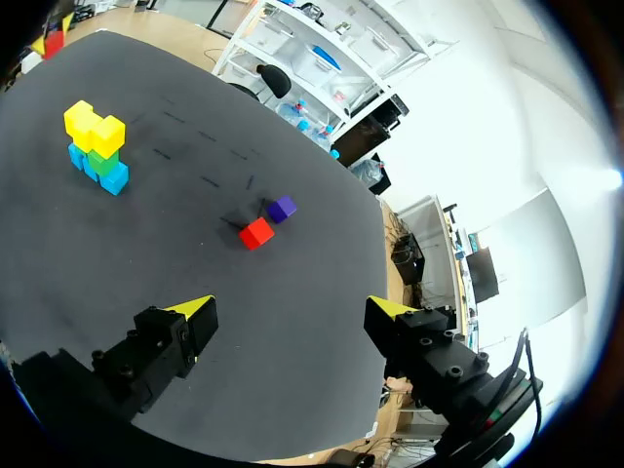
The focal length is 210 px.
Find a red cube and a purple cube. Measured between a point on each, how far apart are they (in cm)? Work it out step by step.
Red cube: at (258, 231), depth ~ 26.7 cm
Purple cube: at (283, 209), depth ~ 31.2 cm
Offset across the image ~ 4.4 cm
Depth offset = 31.2 - 26.7 = 4.5 cm
Distance = sqrt(offset across the image**2 + depth offset**2) = sqrt(4.4**2 + 4.5**2) = 6.3 cm
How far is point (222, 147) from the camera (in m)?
0.32
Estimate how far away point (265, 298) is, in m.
0.27
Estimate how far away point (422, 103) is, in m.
1.46
